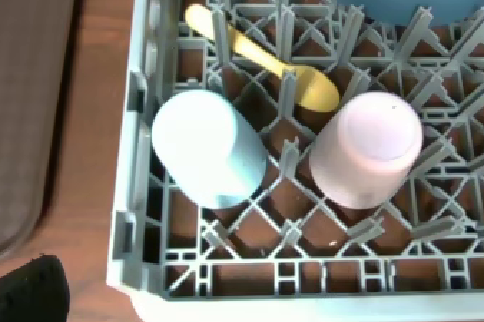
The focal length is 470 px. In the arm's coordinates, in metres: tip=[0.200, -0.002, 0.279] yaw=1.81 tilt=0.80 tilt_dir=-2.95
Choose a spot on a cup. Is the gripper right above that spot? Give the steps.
Cup: at (209, 148)
Where the gripper would land: (271, 302)
Gap right in the picture ≈ -0.042 m
Gap up in the picture ≈ 0.090 m
Picture right, in the arm's axes = (cos(yaw), sin(yaw)) = (cos(1.81), sin(1.81)) = (-0.237, 0.972)
Picture up, in the arm's axes = (-sin(yaw), cos(yaw)) = (-0.972, -0.237)
Move = gap right · picture right + gap up · picture up = -0.042 · (-0.237, 0.972) + 0.090 · (-0.972, -0.237) = (-0.078, -0.062) m
Goal = tip + move = (0.200, -0.002) + (-0.078, -0.062) = (0.122, -0.064) m
Distance to move = √((-0.078)² + (-0.062)²) = 0.100 m
Lined up (within 0.02 m)? 0.100 ≥ 0.02, so no
